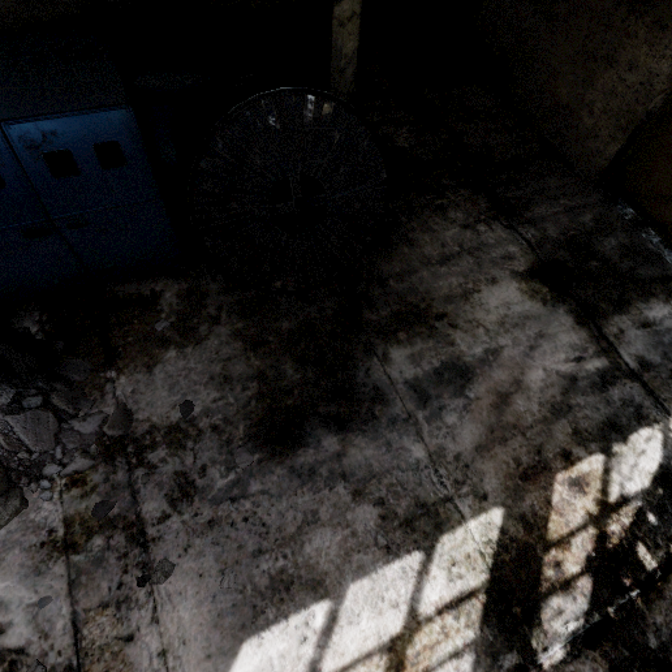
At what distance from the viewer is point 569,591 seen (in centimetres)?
369

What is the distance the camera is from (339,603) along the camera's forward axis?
361cm

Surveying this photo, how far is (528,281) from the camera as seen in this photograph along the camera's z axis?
5.49m

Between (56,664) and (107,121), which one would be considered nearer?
(56,664)

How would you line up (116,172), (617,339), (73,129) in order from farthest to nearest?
(617,339) > (116,172) > (73,129)

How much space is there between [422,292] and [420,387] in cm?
134

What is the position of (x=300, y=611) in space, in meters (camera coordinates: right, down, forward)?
(-0.29, 2.32, 3.58)

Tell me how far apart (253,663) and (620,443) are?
417 cm

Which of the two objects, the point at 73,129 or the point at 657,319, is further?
the point at 657,319

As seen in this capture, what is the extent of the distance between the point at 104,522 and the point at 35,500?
0.66m

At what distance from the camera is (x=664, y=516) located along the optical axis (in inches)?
159

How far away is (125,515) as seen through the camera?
154 inches

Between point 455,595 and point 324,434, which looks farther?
point 324,434

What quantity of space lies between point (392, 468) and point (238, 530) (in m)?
1.54

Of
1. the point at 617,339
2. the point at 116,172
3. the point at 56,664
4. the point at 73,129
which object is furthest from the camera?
the point at 617,339

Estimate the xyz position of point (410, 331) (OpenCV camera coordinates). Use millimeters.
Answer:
(925, -54, 5017)

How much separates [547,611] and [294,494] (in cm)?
249

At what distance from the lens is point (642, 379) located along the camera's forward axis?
482 cm

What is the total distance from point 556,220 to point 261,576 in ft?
19.9

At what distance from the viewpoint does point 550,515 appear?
4.02 meters

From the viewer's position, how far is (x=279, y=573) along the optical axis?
3715mm

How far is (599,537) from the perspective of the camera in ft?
12.9

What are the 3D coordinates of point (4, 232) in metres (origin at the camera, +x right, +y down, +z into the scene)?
(-3.12, -0.98, 4.17)
